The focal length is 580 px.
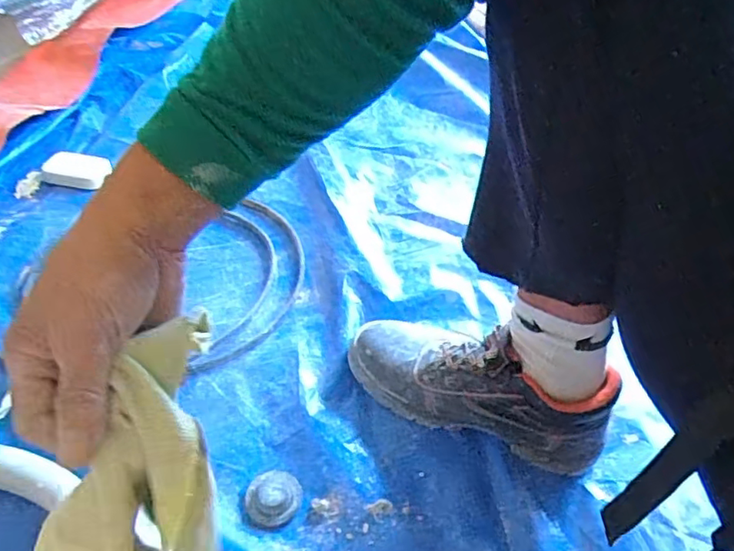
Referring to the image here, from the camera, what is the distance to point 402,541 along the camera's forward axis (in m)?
0.545

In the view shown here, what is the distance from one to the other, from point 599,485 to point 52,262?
21.57 inches

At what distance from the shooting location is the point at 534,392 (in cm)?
53.1

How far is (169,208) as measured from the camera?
330 mm

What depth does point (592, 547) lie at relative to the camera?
0.549 metres

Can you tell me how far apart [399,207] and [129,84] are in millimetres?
539

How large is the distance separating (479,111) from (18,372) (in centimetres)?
85.8

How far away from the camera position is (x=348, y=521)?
0.551 meters

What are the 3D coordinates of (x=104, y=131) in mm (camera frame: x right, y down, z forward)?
(-417, -227, 913)

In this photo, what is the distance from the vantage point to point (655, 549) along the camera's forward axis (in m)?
0.567

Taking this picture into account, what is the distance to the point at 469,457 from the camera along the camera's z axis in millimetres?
610

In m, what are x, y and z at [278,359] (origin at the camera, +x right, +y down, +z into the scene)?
(-0.101, 0.096, 0.660)

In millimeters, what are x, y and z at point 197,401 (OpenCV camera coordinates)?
(-182, 135, 617)

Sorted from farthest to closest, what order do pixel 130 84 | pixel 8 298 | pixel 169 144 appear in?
1. pixel 130 84
2. pixel 8 298
3. pixel 169 144

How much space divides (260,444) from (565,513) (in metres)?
0.315

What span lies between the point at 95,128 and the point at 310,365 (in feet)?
1.835

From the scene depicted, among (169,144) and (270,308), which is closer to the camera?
(169,144)

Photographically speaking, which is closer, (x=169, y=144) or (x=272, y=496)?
(x=169, y=144)

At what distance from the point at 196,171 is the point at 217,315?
39.0 centimetres

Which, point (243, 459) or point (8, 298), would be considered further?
point (8, 298)

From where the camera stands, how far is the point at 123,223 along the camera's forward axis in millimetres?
316

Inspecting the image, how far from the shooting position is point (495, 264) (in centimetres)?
46.3

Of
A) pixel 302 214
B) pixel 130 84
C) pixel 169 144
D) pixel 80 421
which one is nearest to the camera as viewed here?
pixel 80 421
